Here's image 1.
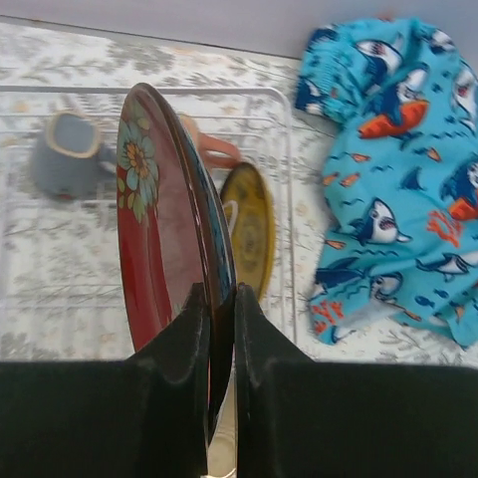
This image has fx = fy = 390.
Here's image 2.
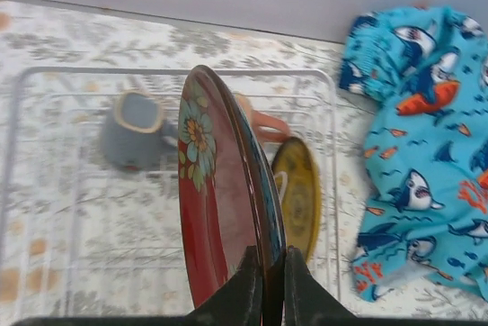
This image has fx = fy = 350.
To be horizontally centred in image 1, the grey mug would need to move right.
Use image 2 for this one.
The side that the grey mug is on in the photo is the left.
